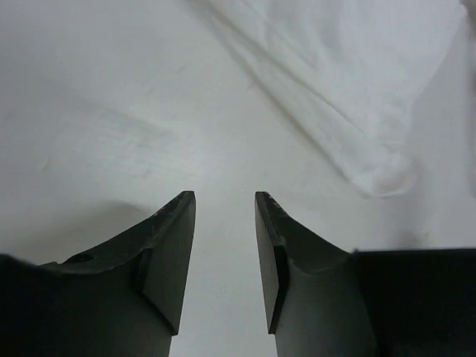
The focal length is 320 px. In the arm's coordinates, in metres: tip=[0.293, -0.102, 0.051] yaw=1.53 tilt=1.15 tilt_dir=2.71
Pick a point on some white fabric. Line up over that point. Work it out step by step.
White fabric: at (343, 39)
Spot straight below the gripper: (174, 200)
Error right in the image ≈ 0.175 m
Error up in the image ≈ 0.154 m
Image right, in the arm's axes = (cos(yaw), sin(yaw)) = (cos(1.53), sin(1.53)) = (0.041, 0.999)
Image up, in the arm's axes = (-sin(yaw), cos(yaw)) = (-0.999, 0.041)
Move = error right × image right + error up × image up = 0.175 × (0.041, 0.999) + 0.154 × (-0.999, 0.041) = (-0.147, 0.181) m
Target = tip + move = (0.293, -0.102) + (-0.147, 0.181) = (0.146, 0.079) m
Distance to move = √((-0.147)² + 0.181²) = 0.233 m
Already lined up (within 0.02 m)? 0.233 ≥ 0.02, so no
